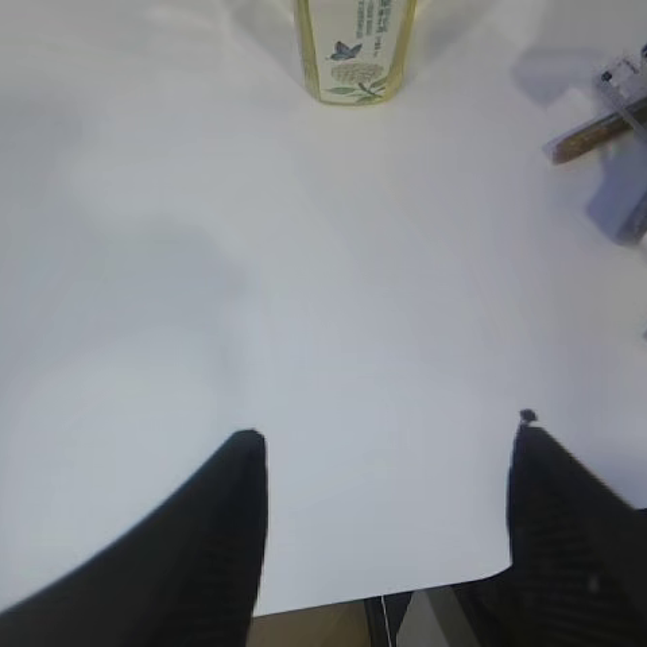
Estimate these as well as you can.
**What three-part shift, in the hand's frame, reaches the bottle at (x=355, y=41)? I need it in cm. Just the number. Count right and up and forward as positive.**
[-1.4, 7.5, 25.0]

